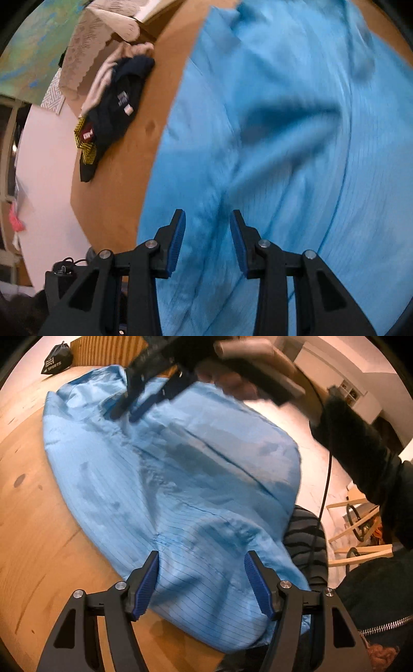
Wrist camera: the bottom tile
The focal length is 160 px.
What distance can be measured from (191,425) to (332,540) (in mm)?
1355

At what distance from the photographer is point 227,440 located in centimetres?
26.4

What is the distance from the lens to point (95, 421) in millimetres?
213

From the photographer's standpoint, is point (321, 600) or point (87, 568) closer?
point (321, 600)

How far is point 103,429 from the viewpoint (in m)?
0.21

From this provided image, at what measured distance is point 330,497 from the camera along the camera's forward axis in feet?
4.27

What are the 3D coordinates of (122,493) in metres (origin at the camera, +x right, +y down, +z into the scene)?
(-0.095, -0.019, 0.169)

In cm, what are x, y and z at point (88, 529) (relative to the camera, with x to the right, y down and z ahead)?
(-12.6, 2.2, 14.1)

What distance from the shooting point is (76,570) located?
0.395 feet

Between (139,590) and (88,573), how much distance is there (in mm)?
107

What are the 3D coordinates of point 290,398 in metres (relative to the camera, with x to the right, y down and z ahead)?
(0.082, -0.104, 0.106)

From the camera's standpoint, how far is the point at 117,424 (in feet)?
0.72

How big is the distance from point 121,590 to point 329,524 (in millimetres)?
1561

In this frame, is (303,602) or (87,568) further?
(87,568)

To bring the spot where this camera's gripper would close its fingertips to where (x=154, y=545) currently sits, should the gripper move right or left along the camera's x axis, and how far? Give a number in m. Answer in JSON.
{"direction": "left", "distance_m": 0.048}

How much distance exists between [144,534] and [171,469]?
9.5cm

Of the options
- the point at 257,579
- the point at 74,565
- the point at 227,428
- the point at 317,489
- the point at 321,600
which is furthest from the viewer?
the point at 317,489

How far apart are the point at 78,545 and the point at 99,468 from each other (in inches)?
4.20

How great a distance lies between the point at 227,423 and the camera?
0.29m

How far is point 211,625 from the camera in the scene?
0.384ft

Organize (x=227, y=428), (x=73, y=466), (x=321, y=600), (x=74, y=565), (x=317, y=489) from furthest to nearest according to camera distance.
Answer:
(x=317, y=489) → (x=227, y=428) → (x=73, y=466) → (x=74, y=565) → (x=321, y=600)

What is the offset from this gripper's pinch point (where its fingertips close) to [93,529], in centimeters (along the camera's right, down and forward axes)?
(-12.0, -1.2, 1.2)

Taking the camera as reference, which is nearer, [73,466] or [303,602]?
[303,602]

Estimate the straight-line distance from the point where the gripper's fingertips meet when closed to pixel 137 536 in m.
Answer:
0.07

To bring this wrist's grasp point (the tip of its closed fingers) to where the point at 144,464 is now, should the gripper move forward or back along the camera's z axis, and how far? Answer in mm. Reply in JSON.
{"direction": "forward", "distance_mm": 67}

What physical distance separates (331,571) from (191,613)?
1.27 meters

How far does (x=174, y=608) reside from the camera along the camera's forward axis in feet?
0.39
